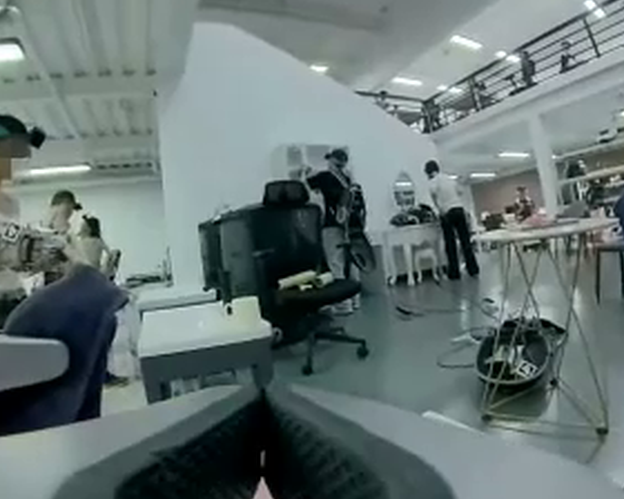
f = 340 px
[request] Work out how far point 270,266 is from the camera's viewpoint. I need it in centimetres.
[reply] I'd estimate 220.1 centimetres.
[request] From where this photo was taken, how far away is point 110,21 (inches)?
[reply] About 77.9 inches from the camera.
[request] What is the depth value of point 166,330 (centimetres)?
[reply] 108.5 centimetres or so.
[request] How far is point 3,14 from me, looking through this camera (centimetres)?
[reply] Roughly 125.2 centimetres from the viewpoint.
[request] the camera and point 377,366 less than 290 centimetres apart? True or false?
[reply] true
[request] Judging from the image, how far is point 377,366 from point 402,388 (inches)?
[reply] Around 11.7 inches, point to point.
